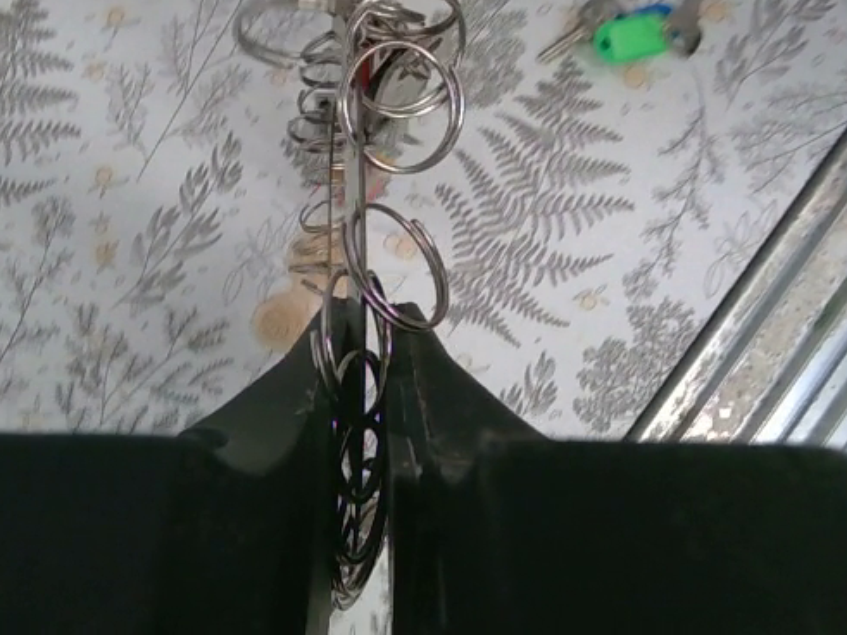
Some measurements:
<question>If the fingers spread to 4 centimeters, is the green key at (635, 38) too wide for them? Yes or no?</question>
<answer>no</answer>
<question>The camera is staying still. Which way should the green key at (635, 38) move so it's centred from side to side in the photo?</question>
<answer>left</answer>
